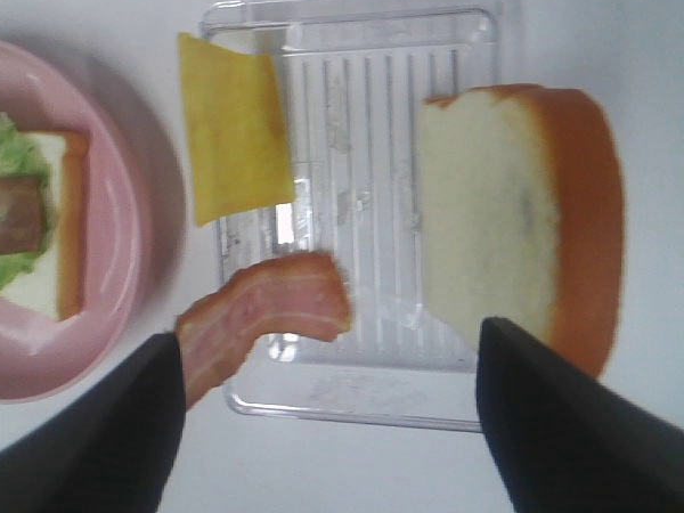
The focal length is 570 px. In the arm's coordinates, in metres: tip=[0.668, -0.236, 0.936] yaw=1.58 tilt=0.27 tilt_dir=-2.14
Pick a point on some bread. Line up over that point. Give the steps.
Bread: pixel (522, 190)
Going straight down, the gripper lands at: (391, 202)
Gap right in the image ≈ 0.048 m
Gap up in the image ≈ 0.028 m
Image right, in the arm's axes = (cos(yaw), sin(yaw)) = (cos(1.58), sin(1.58)) = (-0.009, 1.000)
Image up, in the arm's axes = (-sin(yaw), cos(yaw)) = (-1.000, -0.009)
Move = gap right × image right + gap up × image up = 0.048 × (-0.009, 1.000) + 0.028 × (-1.000, -0.009) = (-0.028, 0.048) m
New position = tip + move = (0.668, -0.236) + (-0.028, 0.048) = (0.640, -0.188) m
Length of the move = √((-0.028)² + 0.048²) = 0.056 m
Lined up before moving (within 0.02 m)? 0.056 ≥ 0.02, so no
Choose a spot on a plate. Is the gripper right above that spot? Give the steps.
Plate: pixel (14, 356)
Going straight down, the gripper lands at: (391, 202)
Gap right in the image ≈ -0.224 m
Gap up in the image ≈ -0.103 m
Image right, in the arm's axes = (cos(yaw), sin(yaw)) = (cos(1.58), sin(1.58)) = (-0.009, 1.000)
Image up, in the arm's axes = (-sin(yaw), cos(yaw)) = (-1.000, -0.009)
Move = gap right × image right + gap up × image up = -0.224 × (-0.009, 1.000) + (-0.103) × (-1.000, -0.009) = (0.105, -0.223) m
New position = tip + move = (0.668, -0.236) + (0.105, -0.223) = (0.773, -0.459) m
Length of the move = √(0.105² + (-0.223)²) = 0.246 m
Lined up (within 0.02 m)? 0.246 ≥ 0.02, so no
